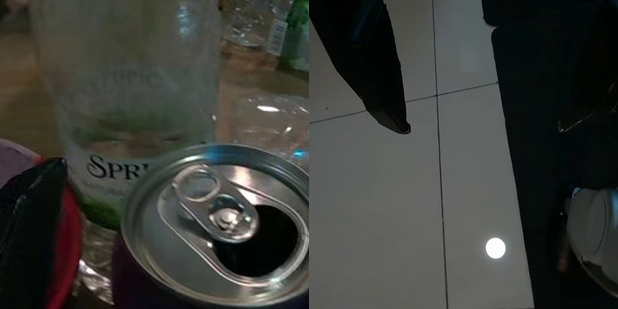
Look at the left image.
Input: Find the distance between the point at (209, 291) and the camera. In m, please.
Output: 0.10
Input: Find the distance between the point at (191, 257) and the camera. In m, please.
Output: 0.11
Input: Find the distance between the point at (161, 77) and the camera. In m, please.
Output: 0.15
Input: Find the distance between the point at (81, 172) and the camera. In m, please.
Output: 0.18
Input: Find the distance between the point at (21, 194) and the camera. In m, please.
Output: 0.09
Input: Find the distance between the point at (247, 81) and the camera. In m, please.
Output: 0.37
